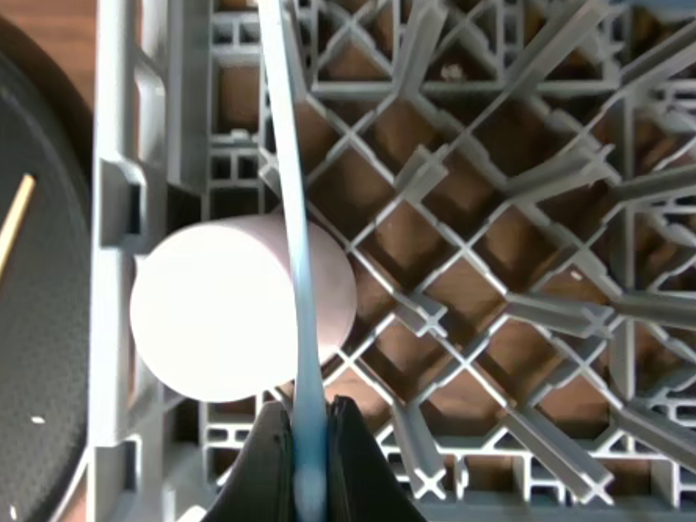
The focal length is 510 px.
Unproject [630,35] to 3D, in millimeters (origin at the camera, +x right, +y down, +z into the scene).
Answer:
(134, -107, 248)

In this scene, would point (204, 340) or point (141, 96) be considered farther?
point (141, 96)

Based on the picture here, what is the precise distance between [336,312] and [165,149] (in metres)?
0.09

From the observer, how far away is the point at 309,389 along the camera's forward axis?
88mm

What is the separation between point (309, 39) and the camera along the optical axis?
9.81 inches

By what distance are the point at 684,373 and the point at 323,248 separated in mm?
176

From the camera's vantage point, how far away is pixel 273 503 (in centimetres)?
6.2

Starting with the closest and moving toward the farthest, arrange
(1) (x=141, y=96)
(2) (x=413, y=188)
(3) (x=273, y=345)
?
(3) (x=273, y=345) → (1) (x=141, y=96) → (2) (x=413, y=188)

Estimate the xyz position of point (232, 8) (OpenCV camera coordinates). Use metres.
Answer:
(-0.060, -0.131, 0.257)

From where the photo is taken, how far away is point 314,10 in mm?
244

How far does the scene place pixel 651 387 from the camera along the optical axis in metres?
0.25

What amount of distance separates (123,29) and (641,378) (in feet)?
0.88

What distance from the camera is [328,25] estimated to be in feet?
0.83

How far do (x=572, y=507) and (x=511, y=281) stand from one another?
0.11m

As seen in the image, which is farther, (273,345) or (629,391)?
(629,391)

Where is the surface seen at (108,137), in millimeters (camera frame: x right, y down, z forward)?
(-78, -40, 159)

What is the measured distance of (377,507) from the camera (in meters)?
0.06

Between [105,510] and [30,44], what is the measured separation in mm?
240

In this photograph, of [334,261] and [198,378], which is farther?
[334,261]

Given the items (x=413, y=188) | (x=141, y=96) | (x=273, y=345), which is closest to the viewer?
(x=273, y=345)

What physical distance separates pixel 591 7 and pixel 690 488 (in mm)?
212

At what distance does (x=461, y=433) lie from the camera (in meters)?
0.26

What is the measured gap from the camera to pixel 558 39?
0.629 feet
